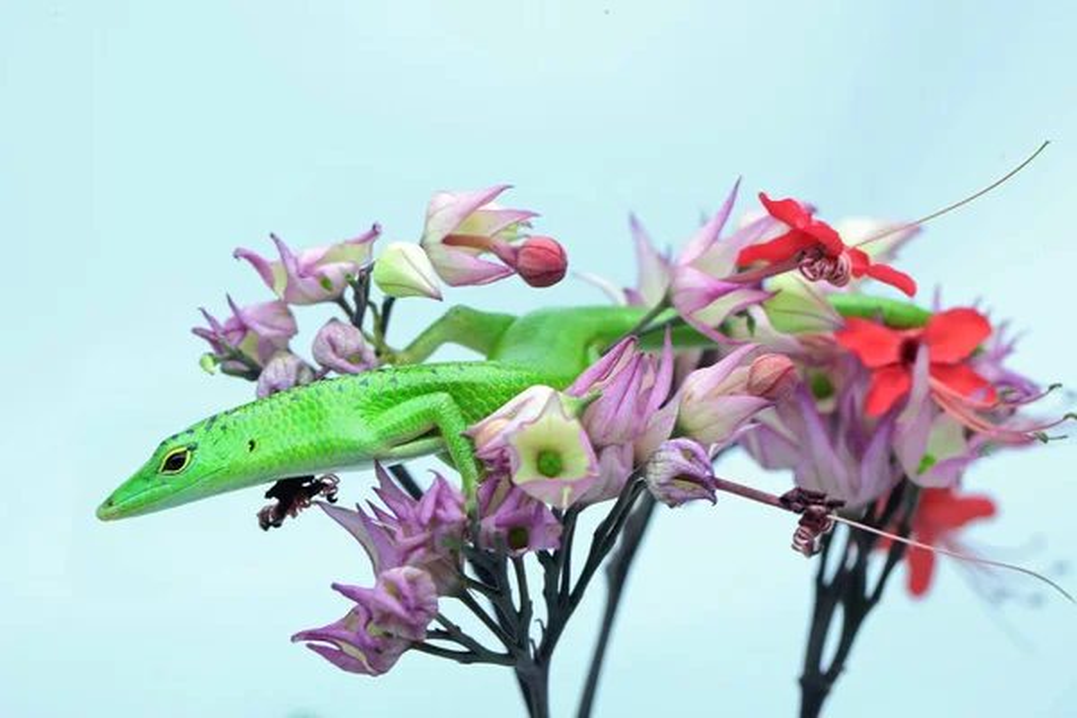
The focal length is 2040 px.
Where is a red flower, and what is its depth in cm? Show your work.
Position in the image: (817, 250)
Endpoints: (760, 200), (914, 288)
Apparent size = sqrt((914 - 760)**2 + (288 - 200)**2) = 177 px
Real size ~ 2.7 cm
Distance = focal length * real size / apparent size = 2040 * 2.7 / 177 = 31.1 cm
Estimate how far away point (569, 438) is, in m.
0.271
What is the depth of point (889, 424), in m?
0.352
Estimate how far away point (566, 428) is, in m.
0.271
